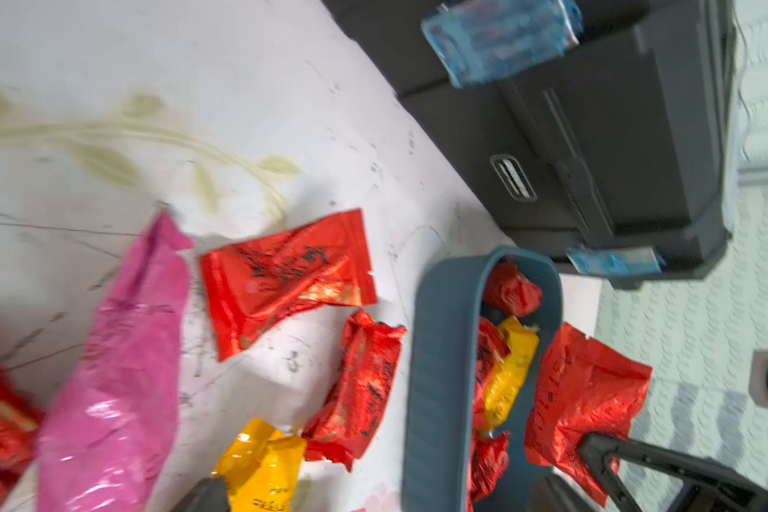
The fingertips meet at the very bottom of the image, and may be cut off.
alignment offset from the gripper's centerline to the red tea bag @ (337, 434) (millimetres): left by 25; down by 101
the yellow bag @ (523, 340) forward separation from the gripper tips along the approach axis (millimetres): 244
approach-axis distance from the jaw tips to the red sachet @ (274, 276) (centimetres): 13.7
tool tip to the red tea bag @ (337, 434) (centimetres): 15.2
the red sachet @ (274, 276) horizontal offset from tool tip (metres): left by 0.059
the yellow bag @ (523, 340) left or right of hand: right
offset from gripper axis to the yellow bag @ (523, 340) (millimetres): right by 135; down by 133
